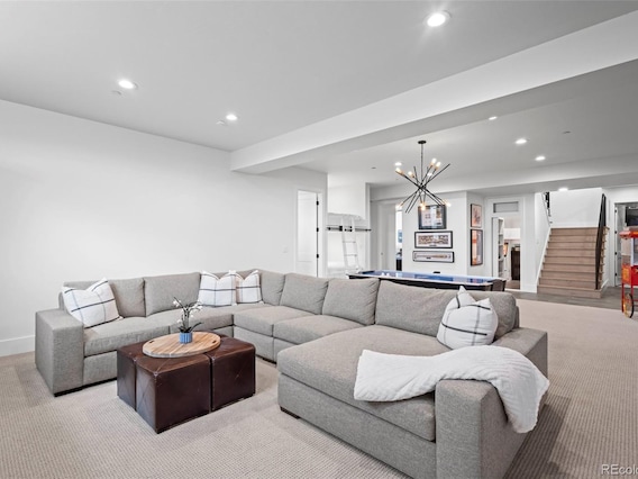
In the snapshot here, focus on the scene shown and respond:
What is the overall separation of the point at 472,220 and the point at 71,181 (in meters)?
8.36

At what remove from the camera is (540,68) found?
265 centimetres

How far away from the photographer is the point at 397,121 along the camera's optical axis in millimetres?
3529

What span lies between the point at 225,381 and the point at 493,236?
874 centimetres

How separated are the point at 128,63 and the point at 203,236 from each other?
2894 mm

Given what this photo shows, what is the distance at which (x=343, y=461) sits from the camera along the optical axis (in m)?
1.95

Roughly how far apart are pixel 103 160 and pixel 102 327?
2378 millimetres

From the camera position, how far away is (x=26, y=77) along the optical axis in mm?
3168

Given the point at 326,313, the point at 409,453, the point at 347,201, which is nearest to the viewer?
the point at 409,453

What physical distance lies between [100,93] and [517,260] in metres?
11.4

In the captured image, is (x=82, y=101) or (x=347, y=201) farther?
(x=347, y=201)

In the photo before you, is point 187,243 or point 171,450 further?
point 187,243

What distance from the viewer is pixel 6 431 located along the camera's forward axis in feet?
7.28

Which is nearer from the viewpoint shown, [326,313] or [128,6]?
[128,6]

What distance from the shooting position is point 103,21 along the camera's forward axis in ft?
7.76

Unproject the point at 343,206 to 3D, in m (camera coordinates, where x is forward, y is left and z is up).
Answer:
(9.37, -0.66, 0.91)

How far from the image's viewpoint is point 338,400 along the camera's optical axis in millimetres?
2080

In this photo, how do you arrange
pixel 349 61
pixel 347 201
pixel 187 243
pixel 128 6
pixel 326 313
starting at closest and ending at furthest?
pixel 128 6, pixel 349 61, pixel 326 313, pixel 187 243, pixel 347 201

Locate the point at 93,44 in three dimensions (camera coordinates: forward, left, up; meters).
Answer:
(2.63, 1.77, 1.53)

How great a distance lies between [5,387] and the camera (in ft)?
9.45

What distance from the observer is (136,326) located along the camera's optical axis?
10.7ft

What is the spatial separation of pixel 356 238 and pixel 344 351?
6315 millimetres

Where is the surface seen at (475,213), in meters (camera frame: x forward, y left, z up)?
(8.92, -4.09, 0.69)
